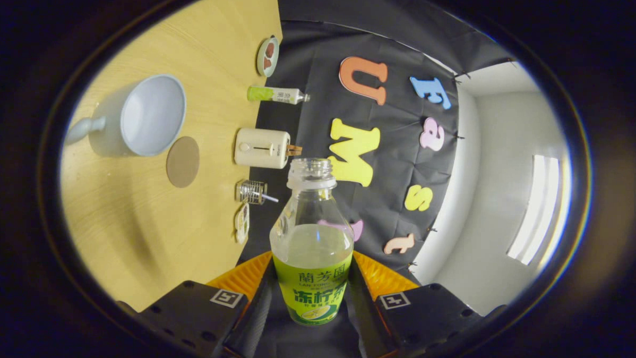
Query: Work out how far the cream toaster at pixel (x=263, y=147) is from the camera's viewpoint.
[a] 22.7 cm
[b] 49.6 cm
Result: [b]
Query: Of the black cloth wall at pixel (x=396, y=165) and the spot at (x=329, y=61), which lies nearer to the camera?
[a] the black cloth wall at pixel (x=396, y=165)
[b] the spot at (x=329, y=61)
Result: [b]
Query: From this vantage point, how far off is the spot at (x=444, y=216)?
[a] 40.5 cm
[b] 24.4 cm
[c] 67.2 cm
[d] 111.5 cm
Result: [d]
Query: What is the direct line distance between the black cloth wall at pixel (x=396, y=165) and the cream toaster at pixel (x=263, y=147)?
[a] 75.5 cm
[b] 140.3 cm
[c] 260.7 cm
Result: [a]
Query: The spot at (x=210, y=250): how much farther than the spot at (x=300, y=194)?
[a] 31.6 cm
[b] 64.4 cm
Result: [a]
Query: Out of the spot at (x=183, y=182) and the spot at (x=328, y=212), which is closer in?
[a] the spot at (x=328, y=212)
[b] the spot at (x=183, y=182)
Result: [a]
